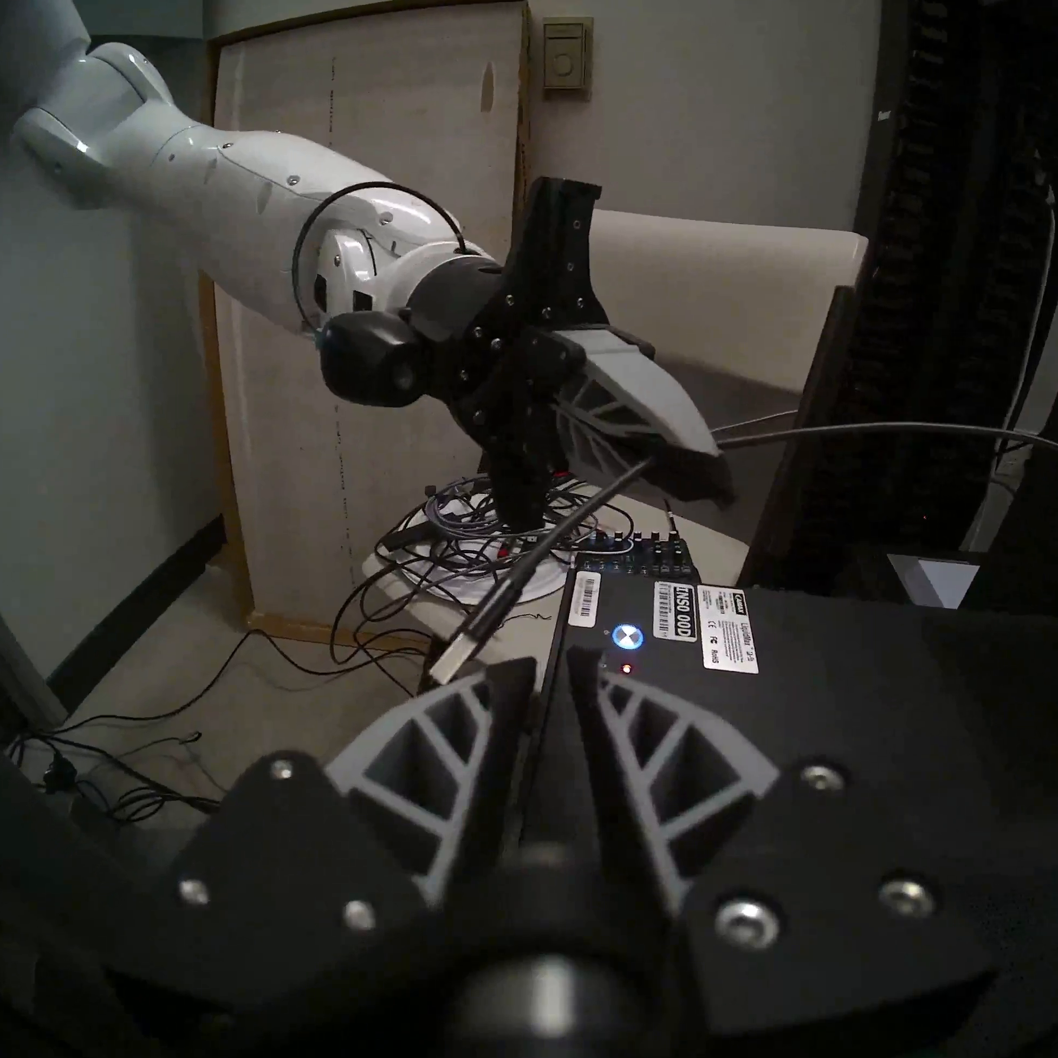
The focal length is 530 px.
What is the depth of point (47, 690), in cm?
88.2
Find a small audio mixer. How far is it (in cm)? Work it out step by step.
Position in the image: (661, 557)
Endpoints: (582, 544), (691, 557)
Apparent size = √((691 - 582)² + (557 - 544)²) = 110 px
Physical size ≈ 14.5 cm
Depth = focal length × physical size / apparent size = 530 × 14.5 / 110 = 69.9 cm
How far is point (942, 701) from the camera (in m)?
0.263
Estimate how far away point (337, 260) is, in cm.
27.2
